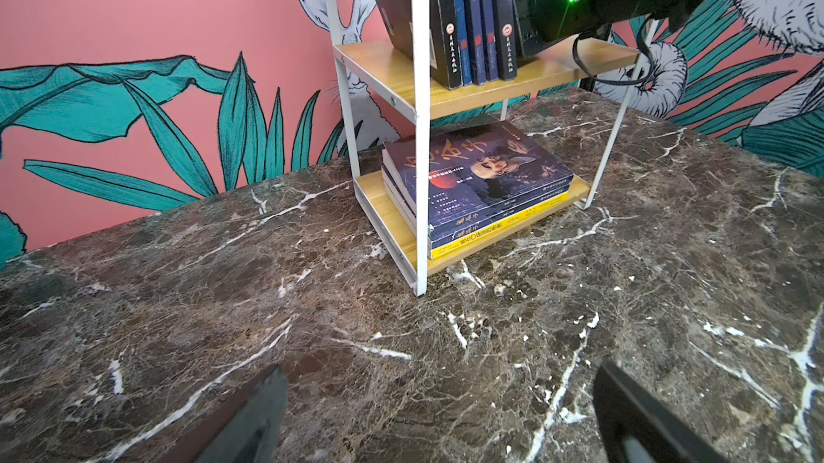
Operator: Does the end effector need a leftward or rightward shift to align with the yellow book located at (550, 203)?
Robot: right
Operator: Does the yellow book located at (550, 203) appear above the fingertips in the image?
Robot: yes
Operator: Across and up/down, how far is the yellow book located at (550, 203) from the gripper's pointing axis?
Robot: right 15.3 cm, down 9.9 cm
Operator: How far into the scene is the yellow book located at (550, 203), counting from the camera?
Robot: approximately 41.1 cm
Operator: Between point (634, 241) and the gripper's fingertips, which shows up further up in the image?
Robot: point (634, 241)
